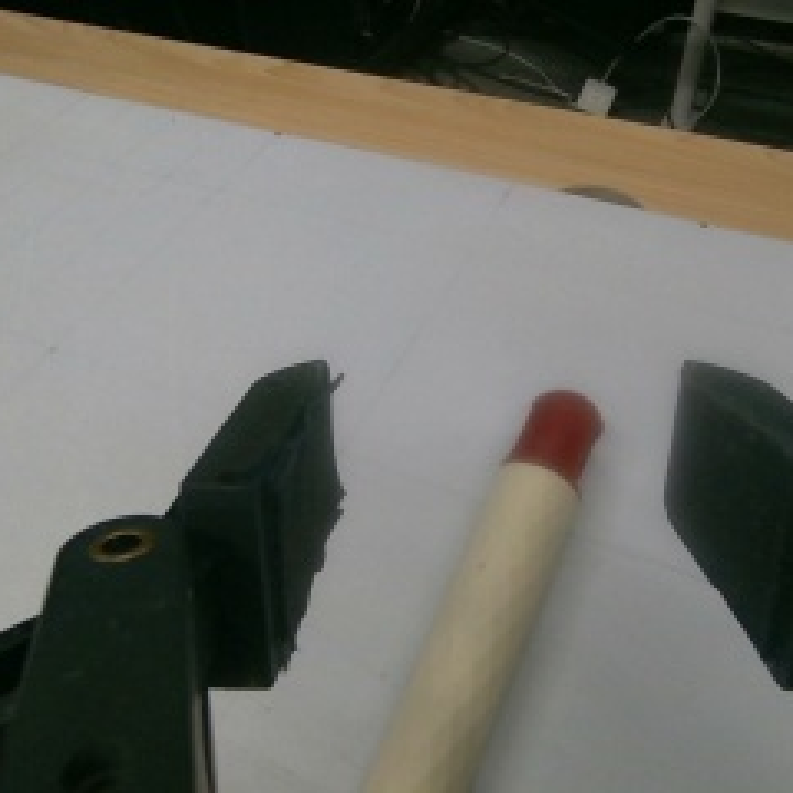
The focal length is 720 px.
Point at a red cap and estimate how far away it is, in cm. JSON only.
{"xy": [560, 434], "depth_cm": 19.5}
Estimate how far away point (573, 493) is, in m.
0.189
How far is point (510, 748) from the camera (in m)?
0.168
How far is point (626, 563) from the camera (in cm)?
19.6
